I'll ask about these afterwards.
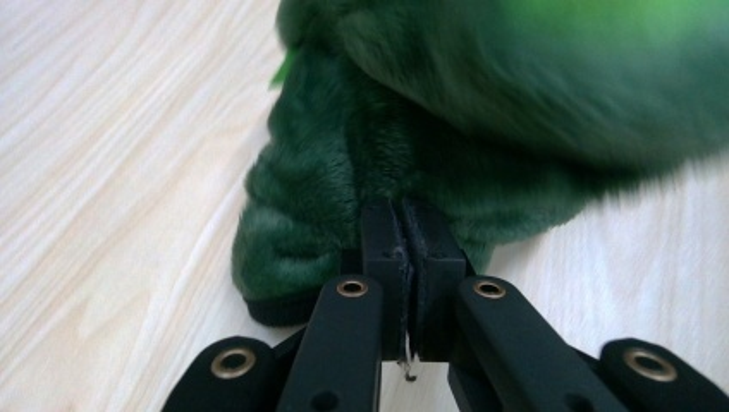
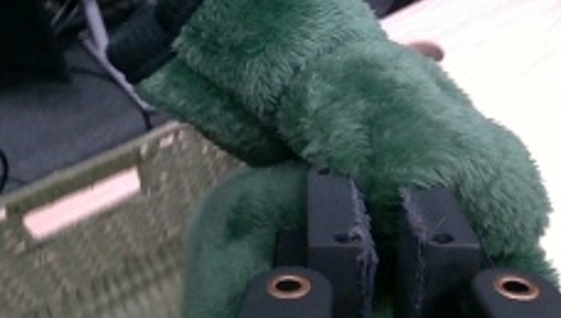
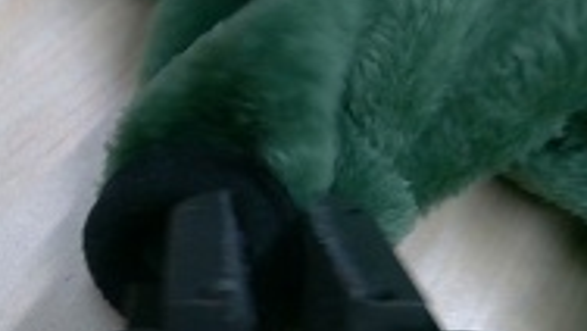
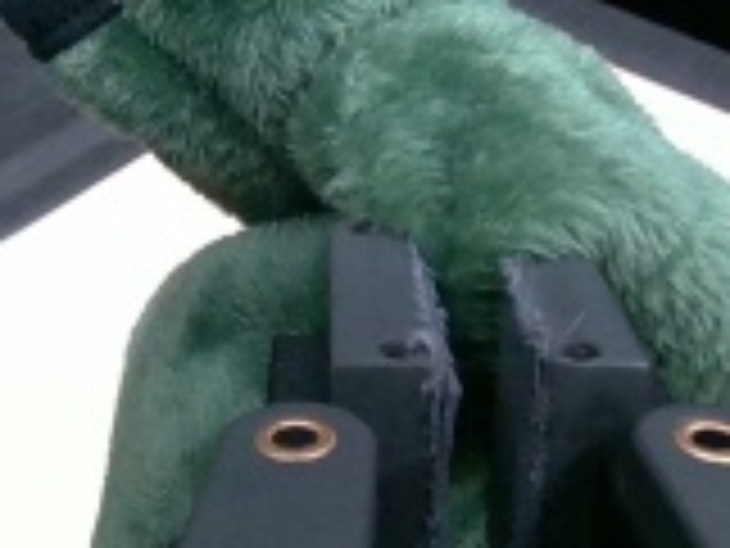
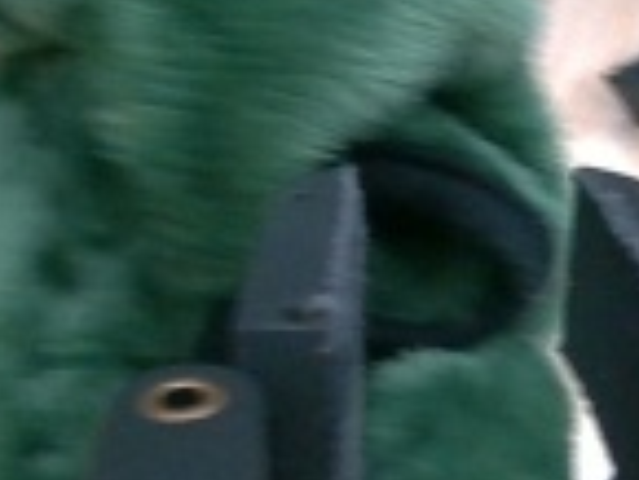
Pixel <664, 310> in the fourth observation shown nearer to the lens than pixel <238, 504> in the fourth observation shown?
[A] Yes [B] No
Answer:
[B]
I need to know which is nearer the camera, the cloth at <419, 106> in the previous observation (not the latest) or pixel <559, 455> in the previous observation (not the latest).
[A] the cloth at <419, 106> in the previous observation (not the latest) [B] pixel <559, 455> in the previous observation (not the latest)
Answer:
[B]
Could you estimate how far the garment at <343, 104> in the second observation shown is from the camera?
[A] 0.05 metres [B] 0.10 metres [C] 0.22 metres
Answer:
[B]
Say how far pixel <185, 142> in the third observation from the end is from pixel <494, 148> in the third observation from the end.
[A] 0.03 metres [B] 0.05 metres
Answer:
[B]
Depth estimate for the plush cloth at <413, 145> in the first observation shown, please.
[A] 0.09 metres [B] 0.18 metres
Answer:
[A]
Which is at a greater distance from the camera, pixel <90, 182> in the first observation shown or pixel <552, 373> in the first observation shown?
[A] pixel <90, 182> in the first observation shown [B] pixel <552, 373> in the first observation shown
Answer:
[A]
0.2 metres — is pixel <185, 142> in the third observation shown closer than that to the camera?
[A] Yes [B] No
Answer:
[A]
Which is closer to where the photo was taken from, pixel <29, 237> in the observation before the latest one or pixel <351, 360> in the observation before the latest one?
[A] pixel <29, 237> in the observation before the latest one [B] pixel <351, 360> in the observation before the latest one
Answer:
[B]
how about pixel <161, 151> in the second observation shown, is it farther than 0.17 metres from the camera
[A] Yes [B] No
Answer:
[A]
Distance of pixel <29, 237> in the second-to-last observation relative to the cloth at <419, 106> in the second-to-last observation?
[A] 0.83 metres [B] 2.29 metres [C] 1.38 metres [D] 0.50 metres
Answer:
[D]
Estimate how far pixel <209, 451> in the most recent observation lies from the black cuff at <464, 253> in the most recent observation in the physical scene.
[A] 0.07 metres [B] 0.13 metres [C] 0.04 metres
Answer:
[A]
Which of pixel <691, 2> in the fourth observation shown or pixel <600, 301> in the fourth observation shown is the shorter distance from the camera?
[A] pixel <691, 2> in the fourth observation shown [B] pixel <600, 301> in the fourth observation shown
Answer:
[B]
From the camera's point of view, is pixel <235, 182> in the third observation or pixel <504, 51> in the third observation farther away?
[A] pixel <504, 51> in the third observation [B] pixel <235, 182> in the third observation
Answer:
[A]
